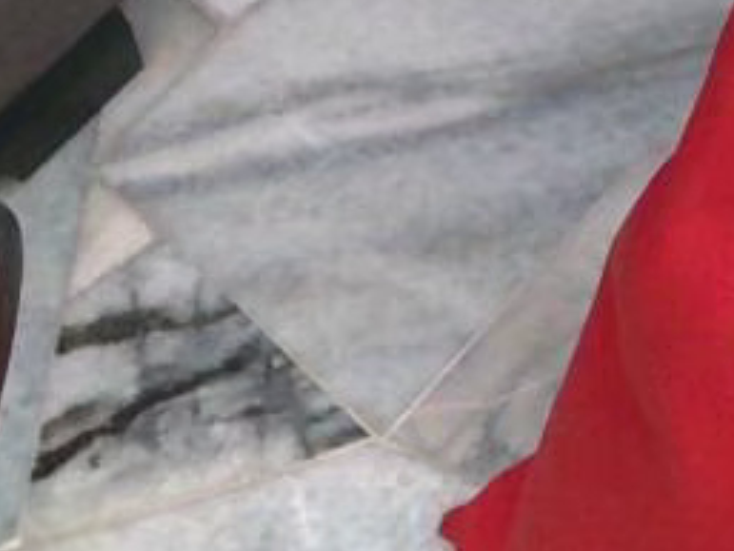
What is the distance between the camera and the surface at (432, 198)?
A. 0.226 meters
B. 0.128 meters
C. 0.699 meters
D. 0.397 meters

C

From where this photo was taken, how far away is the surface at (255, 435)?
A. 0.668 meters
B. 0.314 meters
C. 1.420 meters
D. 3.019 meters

A

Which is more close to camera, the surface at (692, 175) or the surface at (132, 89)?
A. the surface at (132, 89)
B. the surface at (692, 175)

B

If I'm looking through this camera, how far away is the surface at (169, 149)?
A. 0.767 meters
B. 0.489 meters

A

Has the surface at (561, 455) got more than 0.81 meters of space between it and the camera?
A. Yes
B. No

B

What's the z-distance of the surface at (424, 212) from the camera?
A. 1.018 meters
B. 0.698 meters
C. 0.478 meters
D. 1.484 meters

B

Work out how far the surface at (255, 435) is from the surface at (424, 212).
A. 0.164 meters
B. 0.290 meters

A

